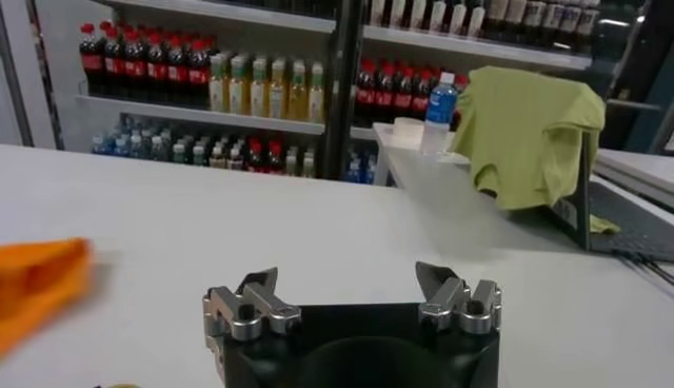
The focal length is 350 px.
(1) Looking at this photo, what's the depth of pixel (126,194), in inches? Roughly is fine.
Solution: 19 in
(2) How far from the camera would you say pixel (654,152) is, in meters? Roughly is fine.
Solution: 2.11 m
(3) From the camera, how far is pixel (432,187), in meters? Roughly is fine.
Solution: 0.69 m
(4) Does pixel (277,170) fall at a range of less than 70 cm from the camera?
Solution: nope
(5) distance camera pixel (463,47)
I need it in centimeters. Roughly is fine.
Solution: 122 cm
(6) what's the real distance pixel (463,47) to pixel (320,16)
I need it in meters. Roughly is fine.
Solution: 0.52 m
